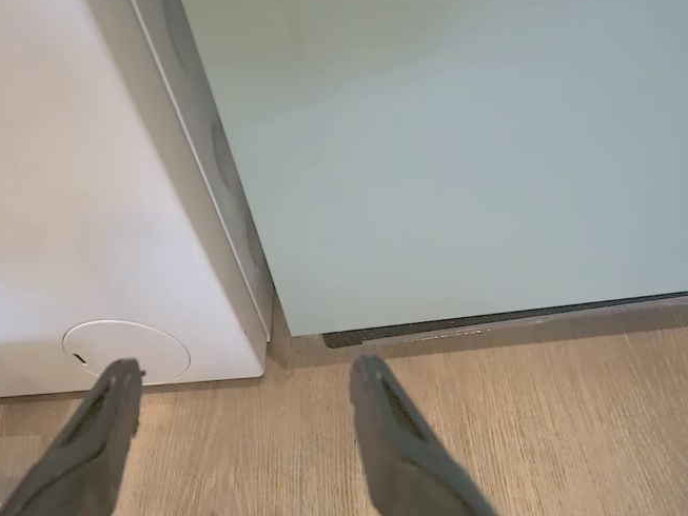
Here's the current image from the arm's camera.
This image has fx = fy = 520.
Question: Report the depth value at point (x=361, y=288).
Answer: 0.384 m

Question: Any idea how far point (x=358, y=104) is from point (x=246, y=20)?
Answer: 0.070 m

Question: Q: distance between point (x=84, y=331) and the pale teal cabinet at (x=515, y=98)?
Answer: 0.349 m

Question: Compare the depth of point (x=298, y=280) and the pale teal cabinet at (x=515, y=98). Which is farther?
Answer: point (x=298, y=280)

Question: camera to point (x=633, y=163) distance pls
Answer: 0.320 m

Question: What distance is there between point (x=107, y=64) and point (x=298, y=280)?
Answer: 0.194 m

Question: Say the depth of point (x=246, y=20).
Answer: 0.228 m

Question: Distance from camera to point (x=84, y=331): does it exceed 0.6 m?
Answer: no

